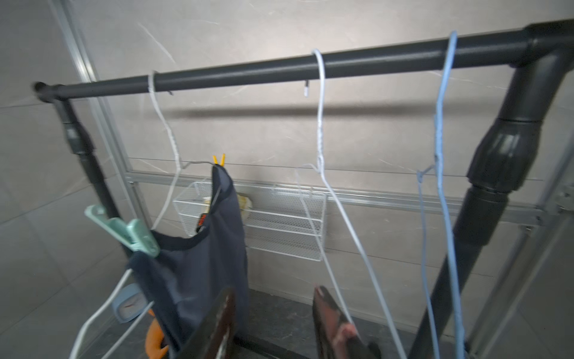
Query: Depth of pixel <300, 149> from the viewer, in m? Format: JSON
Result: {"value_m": 0.533}
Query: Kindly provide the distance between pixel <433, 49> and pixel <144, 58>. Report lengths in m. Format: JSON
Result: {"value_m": 0.685}
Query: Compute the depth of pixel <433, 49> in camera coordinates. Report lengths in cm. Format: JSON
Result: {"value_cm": 14.3}
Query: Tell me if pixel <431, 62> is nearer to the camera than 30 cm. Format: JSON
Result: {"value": true}
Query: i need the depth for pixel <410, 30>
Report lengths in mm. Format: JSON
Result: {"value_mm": 372}
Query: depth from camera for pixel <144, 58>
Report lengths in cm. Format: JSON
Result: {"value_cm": 56.6}
